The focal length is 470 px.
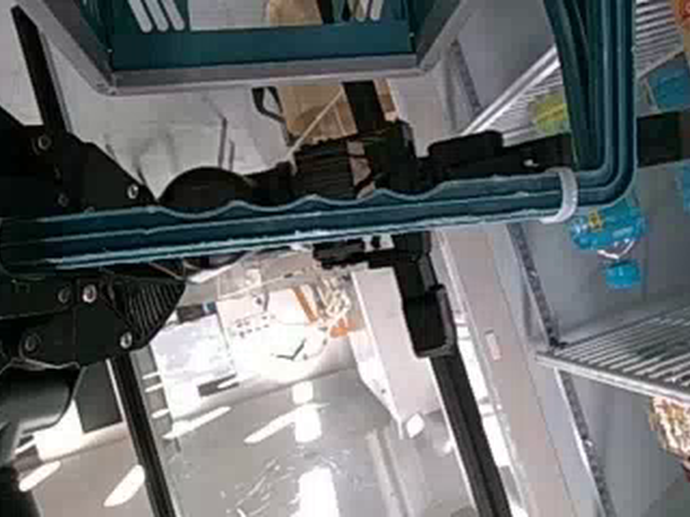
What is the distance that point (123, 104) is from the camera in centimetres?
74.3

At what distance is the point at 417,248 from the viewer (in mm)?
347

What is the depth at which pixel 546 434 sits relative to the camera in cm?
59.3

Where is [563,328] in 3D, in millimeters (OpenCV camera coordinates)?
(283, 91, 613)

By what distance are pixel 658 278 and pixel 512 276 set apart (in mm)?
210

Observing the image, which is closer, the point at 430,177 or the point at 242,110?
the point at 430,177

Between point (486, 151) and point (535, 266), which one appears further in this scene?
point (535, 266)

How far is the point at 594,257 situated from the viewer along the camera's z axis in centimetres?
62.6

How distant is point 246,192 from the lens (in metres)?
0.344

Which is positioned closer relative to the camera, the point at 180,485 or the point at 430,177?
the point at 430,177

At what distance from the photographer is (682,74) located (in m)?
0.476

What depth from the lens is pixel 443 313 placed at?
347 millimetres

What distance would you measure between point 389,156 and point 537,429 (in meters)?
0.435

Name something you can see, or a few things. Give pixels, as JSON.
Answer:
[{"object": "basket handle", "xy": [305, 225]}]

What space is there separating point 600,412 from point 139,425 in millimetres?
663

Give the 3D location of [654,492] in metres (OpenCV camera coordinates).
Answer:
(0.397, 0.301, 0.609)

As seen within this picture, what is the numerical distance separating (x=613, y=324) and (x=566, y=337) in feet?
0.225

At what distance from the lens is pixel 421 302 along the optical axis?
34.8 cm
